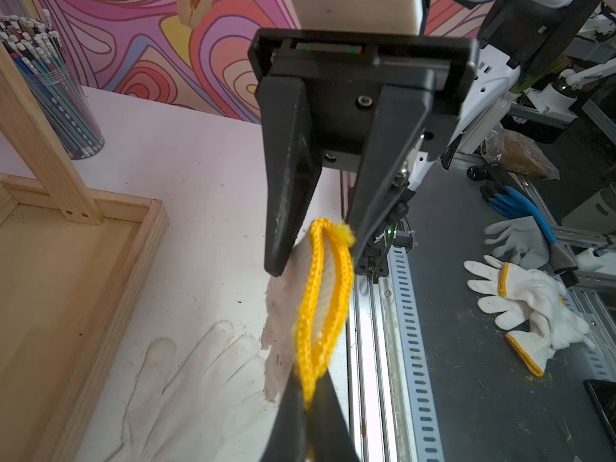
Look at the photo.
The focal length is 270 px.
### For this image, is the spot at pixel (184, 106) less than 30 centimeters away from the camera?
no

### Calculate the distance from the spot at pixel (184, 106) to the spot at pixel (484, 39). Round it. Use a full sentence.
The distance from the spot at pixel (184, 106) to the spot at pixel (484, 39) is 66 centimeters.

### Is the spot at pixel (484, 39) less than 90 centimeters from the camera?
yes

